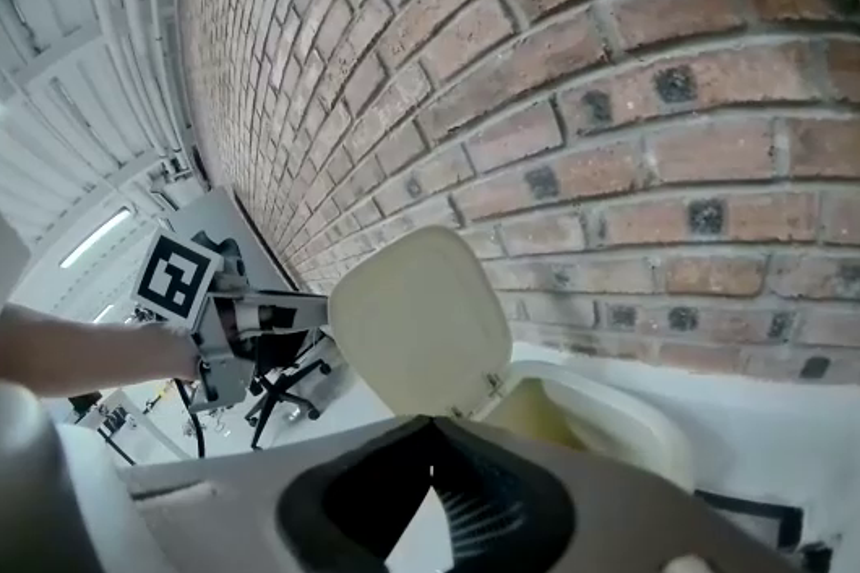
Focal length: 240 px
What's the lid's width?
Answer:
about 18.3 centimetres
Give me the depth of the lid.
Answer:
about 26.9 centimetres
